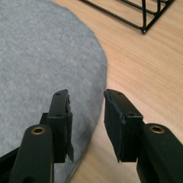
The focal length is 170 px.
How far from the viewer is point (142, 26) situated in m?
0.187

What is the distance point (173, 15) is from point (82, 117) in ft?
0.568

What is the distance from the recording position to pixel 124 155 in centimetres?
7.8

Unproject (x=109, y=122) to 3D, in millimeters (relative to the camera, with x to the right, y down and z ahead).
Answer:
(10, 17, 93)

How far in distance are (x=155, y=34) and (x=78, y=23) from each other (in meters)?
0.088

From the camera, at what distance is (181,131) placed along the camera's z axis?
0.142 m

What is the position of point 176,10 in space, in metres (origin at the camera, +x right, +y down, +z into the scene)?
(0.105, -0.101, 0.217)

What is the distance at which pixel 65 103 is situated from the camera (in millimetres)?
83

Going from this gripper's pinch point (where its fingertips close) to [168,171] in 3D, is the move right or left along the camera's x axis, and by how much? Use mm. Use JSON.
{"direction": "right", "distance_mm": 28}

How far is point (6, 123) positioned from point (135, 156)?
10.5cm

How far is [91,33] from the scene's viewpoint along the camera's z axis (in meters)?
0.186

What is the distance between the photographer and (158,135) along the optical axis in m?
0.069

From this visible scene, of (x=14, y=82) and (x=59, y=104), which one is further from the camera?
(x=14, y=82)

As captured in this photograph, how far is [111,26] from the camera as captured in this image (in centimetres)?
19.6

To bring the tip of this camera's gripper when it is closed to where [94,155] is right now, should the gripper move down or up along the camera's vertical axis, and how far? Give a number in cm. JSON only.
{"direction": "down", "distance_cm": 4.2}

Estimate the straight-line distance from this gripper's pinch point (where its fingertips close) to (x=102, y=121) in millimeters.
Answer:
36

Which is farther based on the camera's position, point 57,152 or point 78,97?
point 78,97

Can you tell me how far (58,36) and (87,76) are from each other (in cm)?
6.3

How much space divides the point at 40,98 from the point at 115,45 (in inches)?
3.84

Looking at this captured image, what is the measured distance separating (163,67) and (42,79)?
119mm

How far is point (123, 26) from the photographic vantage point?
197 mm

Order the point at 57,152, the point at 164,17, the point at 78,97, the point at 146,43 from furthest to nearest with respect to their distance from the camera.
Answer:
the point at 164,17 > the point at 146,43 > the point at 78,97 > the point at 57,152

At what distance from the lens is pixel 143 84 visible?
16.0cm

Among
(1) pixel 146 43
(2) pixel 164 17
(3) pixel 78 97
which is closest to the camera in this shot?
(3) pixel 78 97

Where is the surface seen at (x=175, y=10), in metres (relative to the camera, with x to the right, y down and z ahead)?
(0.103, -0.100, 0.217)

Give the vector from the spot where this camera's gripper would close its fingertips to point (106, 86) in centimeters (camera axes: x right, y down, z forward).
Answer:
(1.7, -1.1, 4.3)

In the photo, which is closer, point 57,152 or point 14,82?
point 57,152
